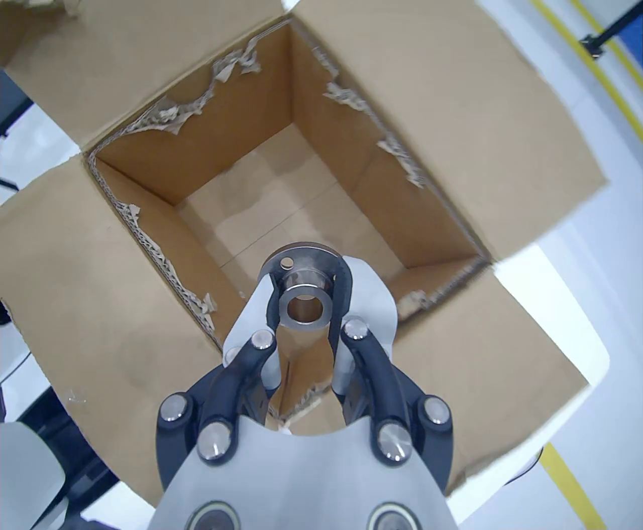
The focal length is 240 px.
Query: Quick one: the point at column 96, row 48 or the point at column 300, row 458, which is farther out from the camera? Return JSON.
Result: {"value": "point at column 96, row 48"}
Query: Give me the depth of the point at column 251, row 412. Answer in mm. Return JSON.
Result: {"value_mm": 81}
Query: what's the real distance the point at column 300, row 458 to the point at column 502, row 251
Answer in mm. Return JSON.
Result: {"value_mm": 233}
